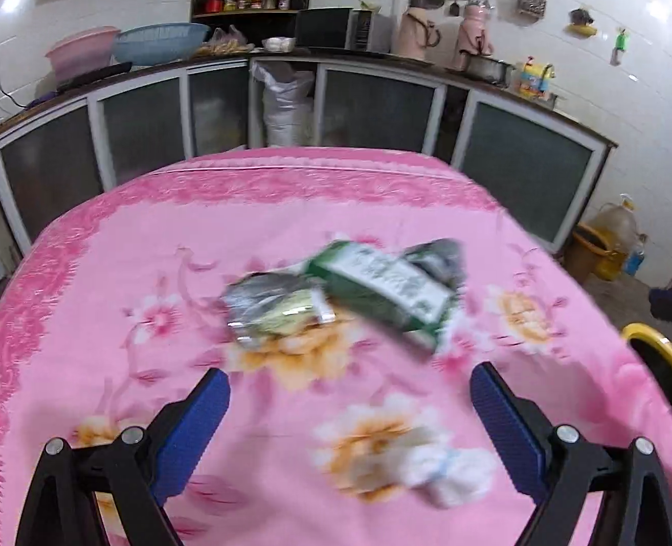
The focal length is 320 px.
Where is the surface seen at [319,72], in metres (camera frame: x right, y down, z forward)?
(-0.089, -0.957, 1.282)

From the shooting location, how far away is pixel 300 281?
0.271 metres

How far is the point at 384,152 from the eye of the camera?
662 millimetres

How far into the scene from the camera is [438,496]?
0.163 meters

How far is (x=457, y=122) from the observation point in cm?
116.0

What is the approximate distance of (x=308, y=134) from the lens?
156.3 cm

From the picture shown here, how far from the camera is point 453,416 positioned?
0.712 ft

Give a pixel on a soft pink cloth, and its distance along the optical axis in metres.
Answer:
(94, 293), 0.266 metres

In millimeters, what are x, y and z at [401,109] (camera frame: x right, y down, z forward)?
(284, -732, 1242)

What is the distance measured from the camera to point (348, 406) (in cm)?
22.0

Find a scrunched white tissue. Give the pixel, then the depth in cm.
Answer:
[452, 472], 15.7 cm

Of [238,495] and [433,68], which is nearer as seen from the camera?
[238,495]

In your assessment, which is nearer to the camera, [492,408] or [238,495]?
[492,408]

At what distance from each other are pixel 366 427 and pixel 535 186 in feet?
4.319

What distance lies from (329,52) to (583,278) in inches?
67.52

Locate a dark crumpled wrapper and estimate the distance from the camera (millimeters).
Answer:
(440, 257), 289 millimeters

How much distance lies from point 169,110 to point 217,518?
58.83 inches

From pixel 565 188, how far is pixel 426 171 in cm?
89.5

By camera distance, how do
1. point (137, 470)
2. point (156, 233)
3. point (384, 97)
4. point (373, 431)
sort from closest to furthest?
1. point (137, 470)
2. point (373, 431)
3. point (156, 233)
4. point (384, 97)

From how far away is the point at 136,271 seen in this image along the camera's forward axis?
11.88 inches
